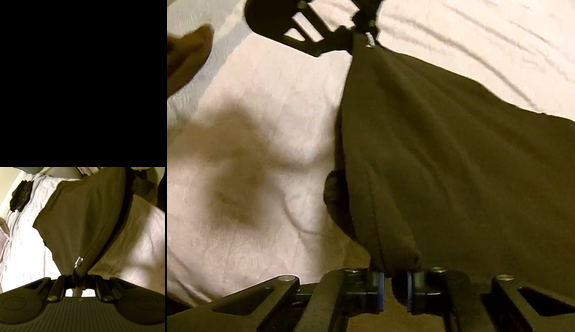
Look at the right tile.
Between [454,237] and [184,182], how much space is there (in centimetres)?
30.5

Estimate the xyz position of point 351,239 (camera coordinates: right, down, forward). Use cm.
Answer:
(-2.0, 7.2, 29.4)

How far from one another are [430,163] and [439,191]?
0.117 ft

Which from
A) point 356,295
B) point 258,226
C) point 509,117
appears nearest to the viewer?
point 356,295

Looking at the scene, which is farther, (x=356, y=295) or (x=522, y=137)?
(x=522, y=137)

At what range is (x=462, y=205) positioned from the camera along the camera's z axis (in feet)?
1.018

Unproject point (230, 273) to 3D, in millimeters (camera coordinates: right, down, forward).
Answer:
(-137, 101, 257)

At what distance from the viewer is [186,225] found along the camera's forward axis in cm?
27.4

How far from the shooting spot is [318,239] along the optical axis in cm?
28.9

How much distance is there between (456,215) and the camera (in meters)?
0.303

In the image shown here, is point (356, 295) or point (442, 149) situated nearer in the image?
point (356, 295)

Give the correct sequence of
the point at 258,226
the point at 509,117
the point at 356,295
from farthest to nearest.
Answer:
the point at 509,117 > the point at 258,226 > the point at 356,295

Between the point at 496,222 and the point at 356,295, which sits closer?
the point at 356,295

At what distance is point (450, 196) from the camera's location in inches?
12.23

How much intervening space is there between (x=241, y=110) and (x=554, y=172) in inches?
16.73

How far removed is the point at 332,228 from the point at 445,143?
15.6cm

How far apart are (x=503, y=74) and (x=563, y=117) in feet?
0.418

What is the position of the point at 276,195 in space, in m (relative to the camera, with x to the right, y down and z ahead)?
(-0.100, 0.031, 0.309)

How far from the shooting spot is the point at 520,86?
0.455 meters

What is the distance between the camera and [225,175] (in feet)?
1.029

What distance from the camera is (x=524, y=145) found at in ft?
1.213

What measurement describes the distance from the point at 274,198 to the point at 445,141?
199 mm

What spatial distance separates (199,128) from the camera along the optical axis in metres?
0.346
